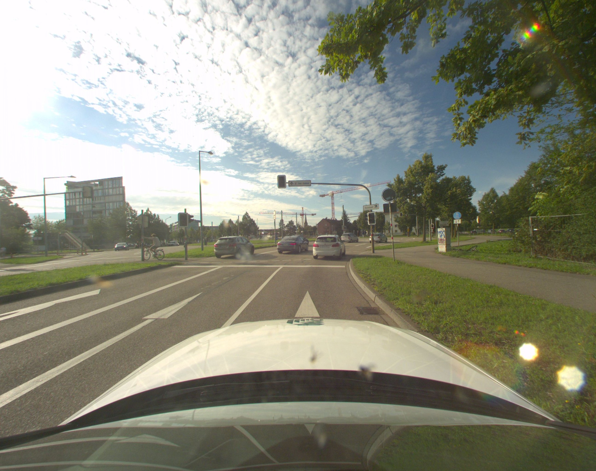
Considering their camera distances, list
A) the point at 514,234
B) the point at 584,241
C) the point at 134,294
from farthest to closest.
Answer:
the point at 514,234
the point at 584,241
the point at 134,294

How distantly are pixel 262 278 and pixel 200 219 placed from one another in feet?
49.4

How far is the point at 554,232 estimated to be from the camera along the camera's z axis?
10314 mm

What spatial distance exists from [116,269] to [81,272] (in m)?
1.43

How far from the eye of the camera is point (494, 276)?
6.42 m

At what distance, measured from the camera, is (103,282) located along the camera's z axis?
7.64 metres

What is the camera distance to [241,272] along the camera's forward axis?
371 inches

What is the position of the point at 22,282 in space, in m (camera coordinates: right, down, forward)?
(-9.11, 1.56, 7.27)

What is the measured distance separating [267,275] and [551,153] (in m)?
8.80

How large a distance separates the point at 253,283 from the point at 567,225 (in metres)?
12.1

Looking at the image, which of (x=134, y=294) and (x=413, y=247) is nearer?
(x=134, y=294)

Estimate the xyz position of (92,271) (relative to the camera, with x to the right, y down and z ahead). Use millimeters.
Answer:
(-9329, 1652, 9932)

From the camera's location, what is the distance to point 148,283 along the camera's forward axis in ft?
24.8

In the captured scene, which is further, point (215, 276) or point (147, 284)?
point (215, 276)

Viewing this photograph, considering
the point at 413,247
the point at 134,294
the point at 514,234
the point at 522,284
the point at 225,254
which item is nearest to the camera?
the point at 522,284

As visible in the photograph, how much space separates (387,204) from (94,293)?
11.4 metres

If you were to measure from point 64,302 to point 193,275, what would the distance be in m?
3.72

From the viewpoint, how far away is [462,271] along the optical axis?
24.6 feet

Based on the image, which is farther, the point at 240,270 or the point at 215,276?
the point at 240,270

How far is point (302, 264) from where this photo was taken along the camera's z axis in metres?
11.8

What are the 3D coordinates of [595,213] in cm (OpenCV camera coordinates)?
(996, -71, 757)

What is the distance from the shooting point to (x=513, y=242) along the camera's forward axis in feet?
34.4

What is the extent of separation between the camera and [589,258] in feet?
25.1
